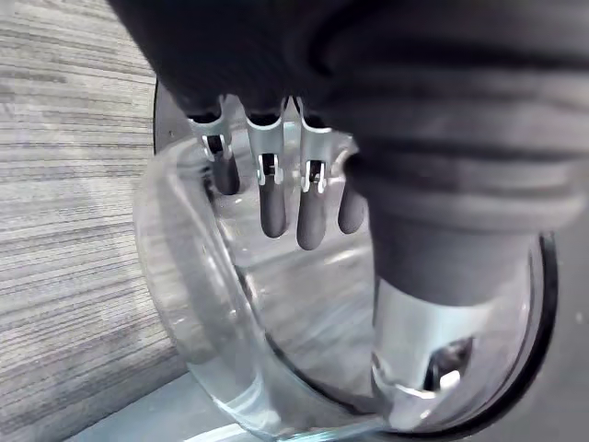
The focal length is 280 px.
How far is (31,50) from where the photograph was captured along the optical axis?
1.516 ft

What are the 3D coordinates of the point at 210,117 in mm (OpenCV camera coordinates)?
(-34, -42, 104)

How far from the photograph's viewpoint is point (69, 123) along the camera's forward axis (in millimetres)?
483

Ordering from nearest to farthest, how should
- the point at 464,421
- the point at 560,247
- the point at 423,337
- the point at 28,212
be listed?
the point at 423,337 → the point at 560,247 → the point at 464,421 → the point at 28,212

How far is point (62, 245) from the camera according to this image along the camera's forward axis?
0.452m

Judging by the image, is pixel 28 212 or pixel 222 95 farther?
pixel 28 212

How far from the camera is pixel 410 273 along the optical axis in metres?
0.062

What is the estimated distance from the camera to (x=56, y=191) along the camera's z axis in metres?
0.456

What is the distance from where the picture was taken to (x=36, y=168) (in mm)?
444

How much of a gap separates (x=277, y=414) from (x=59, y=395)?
1.358 feet

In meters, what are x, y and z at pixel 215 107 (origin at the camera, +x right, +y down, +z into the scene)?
(-0.028, -0.040, 0.091)

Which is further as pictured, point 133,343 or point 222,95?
point 133,343

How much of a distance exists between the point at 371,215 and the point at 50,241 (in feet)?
1.843

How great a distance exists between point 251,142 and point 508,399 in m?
0.195

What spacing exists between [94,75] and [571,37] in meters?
0.694

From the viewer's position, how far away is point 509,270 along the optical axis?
0.057 metres

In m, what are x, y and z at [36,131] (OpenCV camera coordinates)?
(-0.431, -0.160, 0.451)

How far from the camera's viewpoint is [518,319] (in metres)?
0.147

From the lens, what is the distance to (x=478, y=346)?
152 millimetres

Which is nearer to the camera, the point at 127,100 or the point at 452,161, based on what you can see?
the point at 452,161

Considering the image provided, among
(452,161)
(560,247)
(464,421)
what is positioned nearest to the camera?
(452,161)

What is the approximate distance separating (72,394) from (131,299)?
15.8cm

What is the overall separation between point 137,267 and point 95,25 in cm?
47.5
